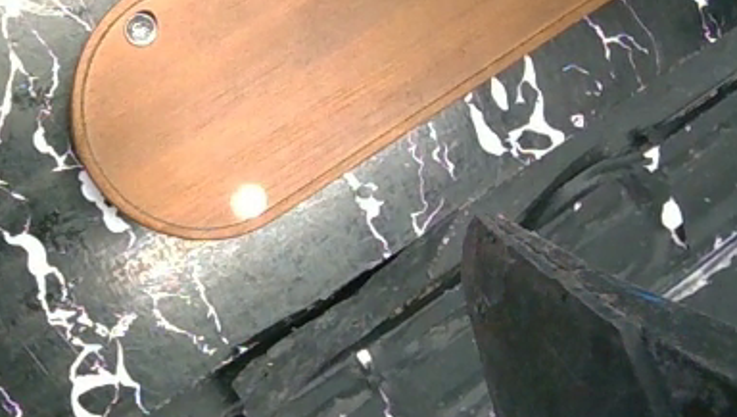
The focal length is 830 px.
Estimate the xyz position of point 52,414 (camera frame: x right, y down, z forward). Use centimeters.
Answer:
(-12.3, 8.0, 31.6)

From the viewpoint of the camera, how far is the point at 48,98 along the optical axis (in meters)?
0.30

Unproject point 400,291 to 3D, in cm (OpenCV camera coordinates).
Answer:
(1.2, 3.5, 37.6)

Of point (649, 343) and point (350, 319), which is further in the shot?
point (350, 319)

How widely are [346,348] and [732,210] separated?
0.21 m

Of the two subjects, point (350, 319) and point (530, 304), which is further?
point (350, 319)

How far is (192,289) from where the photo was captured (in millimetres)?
334

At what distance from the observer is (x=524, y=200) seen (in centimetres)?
40.3

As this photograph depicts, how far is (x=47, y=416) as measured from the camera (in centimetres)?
31.5

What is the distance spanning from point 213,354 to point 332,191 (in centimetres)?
8.3

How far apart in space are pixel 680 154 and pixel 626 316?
1.154 ft

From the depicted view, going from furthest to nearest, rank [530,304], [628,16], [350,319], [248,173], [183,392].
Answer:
[628,16]
[350,319]
[183,392]
[248,173]
[530,304]

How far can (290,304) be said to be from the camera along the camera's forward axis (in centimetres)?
35.2

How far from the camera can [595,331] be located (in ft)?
0.34

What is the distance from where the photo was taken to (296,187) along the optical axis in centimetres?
31.9

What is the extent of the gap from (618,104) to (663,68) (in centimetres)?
3.0

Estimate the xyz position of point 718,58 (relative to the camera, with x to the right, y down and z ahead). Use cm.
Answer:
(16.9, -7.5, 43.4)

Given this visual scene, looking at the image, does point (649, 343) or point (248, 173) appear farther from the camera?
point (248, 173)

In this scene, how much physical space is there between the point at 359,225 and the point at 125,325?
106 mm

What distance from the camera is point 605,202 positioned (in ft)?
1.36

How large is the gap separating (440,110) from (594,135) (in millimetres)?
104

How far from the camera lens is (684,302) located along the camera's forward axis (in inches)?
16.98

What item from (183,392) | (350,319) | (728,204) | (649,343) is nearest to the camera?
(649,343)
